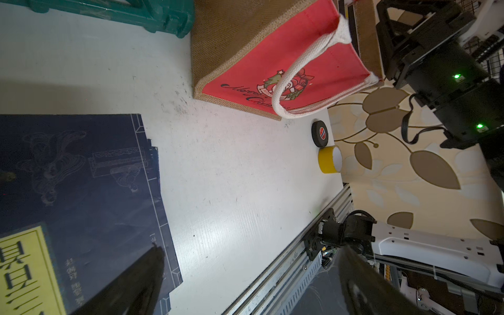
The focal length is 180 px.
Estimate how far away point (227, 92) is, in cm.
33.2
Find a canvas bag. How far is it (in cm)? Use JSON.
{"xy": [277, 63], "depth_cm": 25.9}
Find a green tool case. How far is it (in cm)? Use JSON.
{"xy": [165, 15], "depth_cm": 26.0}
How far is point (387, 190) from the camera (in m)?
0.685
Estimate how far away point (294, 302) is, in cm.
43.1
